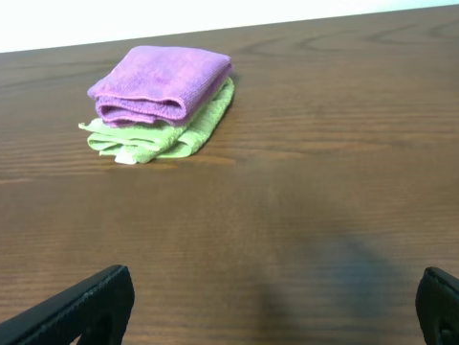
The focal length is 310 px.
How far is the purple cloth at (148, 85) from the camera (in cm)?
31.5
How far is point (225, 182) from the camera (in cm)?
29.9
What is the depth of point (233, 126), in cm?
35.9
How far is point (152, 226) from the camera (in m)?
0.27
